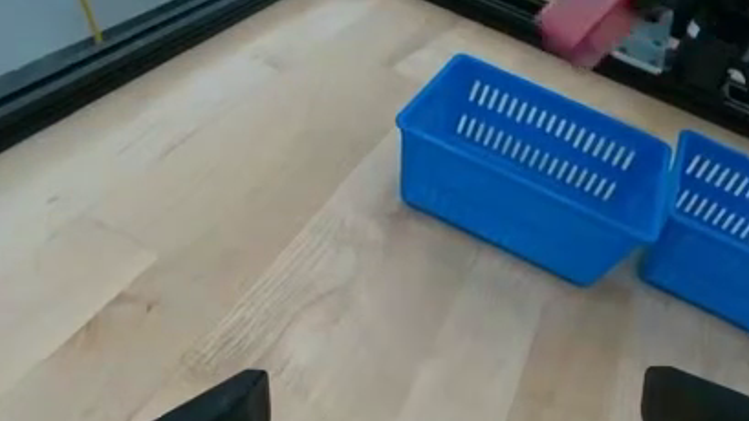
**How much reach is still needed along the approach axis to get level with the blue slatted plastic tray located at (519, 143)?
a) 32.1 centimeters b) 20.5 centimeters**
a

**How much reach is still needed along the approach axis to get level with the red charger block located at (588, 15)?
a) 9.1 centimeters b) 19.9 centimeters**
b

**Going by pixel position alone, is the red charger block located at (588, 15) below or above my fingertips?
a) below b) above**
b

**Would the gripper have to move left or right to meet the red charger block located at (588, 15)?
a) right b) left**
a

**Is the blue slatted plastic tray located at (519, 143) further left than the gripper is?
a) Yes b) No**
b

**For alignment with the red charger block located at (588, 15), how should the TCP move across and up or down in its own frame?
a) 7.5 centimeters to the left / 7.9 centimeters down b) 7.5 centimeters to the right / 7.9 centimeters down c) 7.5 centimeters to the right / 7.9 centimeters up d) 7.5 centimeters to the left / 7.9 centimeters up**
c

